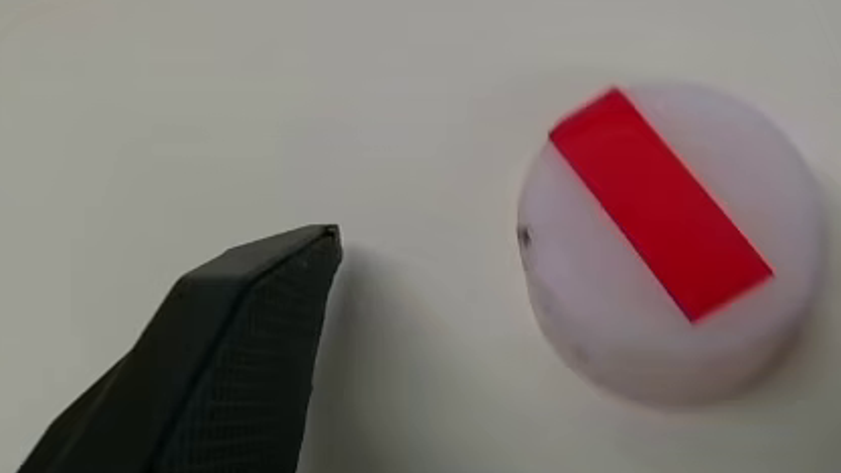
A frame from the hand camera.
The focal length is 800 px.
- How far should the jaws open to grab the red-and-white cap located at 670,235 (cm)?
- 3.6 cm
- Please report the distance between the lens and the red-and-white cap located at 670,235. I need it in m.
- 0.093 m
